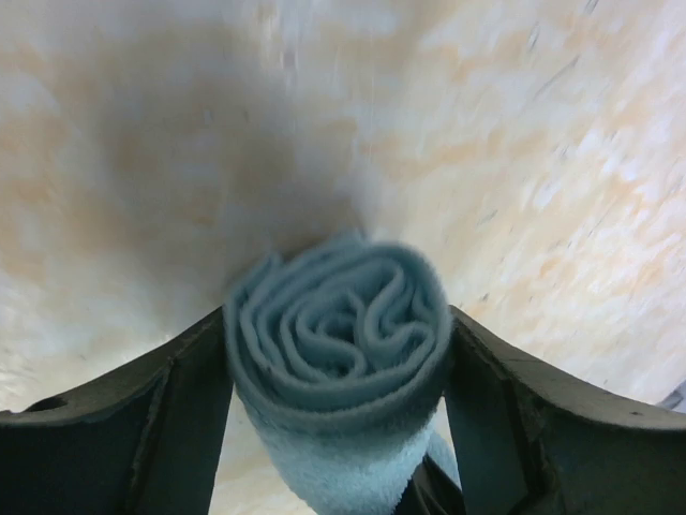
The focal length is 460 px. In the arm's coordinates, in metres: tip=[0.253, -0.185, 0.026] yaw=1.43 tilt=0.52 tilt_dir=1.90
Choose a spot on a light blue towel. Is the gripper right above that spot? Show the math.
Light blue towel: at (340, 321)
Going straight down, the gripper lands at: (336, 317)
Error right in the image ≈ -0.005 m
Error up in the image ≈ 0.010 m
Image right, in the arm's axes = (cos(yaw), sin(yaw)) = (cos(1.43), sin(1.43)) = (0.140, 0.990)
Image up, in the arm's axes = (-sin(yaw), cos(yaw)) = (-0.990, 0.140)
Move = error right × image right + error up × image up = -0.005 × (0.140, 0.990) + 0.010 × (-0.990, 0.140) = (-0.011, -0.004) m
New position = tip + move = (0.253, -0.185) + (-0.011, -0.004) = (0.242, -0.189) m
Length of the move = √((-0.011)² + (-0.004)²) = 0.012 m
Lined up (within 0.02 m)? 0.012 < 0.02, so yes
